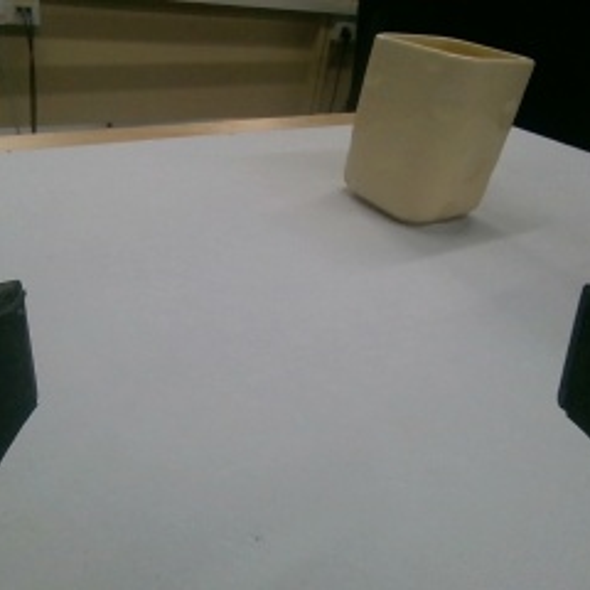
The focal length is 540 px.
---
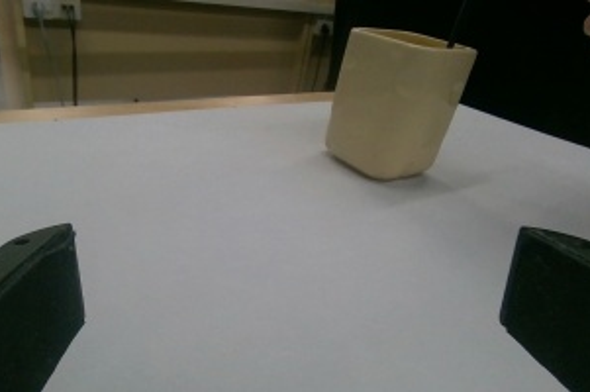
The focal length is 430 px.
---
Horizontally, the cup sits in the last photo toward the right.
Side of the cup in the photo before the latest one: right.
